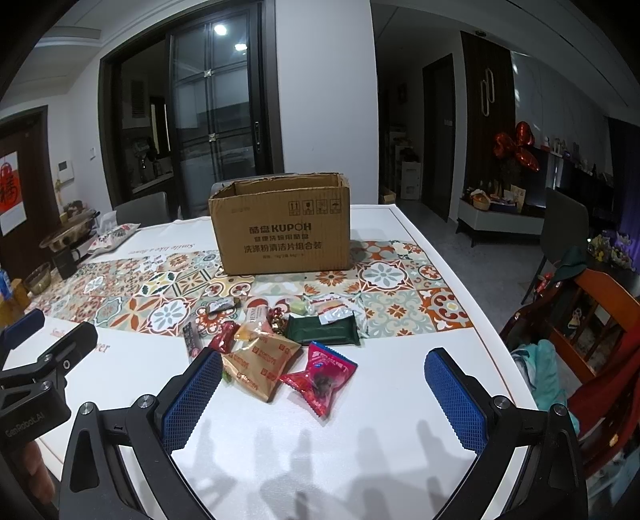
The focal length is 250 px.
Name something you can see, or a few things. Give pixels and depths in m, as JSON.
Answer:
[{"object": "pink packet", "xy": [322, 378], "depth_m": 0.229}, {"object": "open cardboard box", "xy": [282, 236], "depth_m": 0.397}, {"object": "tan packet", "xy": [260, 364], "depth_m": 0.234}, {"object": "dark green packet", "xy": [324, 330], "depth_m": 0.301}]

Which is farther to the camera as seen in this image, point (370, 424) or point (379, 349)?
point (379, 349)

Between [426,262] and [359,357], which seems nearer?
[359,357]

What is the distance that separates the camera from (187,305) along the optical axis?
0.370m

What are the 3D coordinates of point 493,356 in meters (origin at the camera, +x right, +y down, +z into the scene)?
(0.214, 0.102, 0.245)

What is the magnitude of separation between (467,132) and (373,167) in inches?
55.16

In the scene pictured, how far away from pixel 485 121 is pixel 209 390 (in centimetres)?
280.4

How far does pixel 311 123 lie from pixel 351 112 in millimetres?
245

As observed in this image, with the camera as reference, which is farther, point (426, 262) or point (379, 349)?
point (426, 262)

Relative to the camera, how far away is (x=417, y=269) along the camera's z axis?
0.429 m

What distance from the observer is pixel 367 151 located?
1367 mm

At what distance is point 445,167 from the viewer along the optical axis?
256.5 centimetres

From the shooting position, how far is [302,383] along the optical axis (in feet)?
0.715

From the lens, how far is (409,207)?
3.195 metres

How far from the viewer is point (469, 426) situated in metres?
0.062

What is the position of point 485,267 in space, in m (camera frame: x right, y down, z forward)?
(1.361, -0.065, 1.753)

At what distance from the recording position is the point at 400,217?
67.5 centimetres

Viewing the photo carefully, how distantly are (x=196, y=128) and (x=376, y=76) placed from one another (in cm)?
123.7
